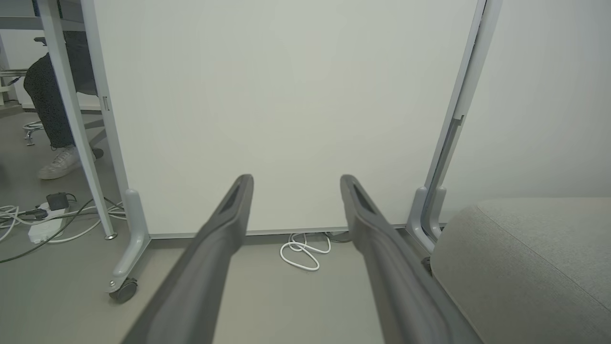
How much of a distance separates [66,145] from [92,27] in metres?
1.216

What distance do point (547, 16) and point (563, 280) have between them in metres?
0.759

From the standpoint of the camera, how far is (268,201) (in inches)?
30.47

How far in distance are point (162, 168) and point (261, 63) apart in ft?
1.366

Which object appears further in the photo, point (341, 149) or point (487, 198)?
point (487, 198)

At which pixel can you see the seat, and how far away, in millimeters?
(525,258), 417 millimeters

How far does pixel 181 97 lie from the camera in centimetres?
60.7

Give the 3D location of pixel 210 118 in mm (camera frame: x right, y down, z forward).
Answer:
(-260, -128, 639)

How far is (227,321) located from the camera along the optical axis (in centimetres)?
59.3

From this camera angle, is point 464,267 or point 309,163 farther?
point 309,163

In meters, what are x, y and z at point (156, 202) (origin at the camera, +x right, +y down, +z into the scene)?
(-0.462, 0.118, 0.717)

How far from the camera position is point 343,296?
27.06 inches

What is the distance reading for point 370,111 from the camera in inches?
27.55

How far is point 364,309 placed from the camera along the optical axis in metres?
0.653

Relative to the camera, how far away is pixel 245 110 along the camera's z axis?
644mm

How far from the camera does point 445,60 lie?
0.669m

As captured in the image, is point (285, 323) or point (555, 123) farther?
point (555, 123)

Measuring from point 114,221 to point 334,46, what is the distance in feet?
3.460
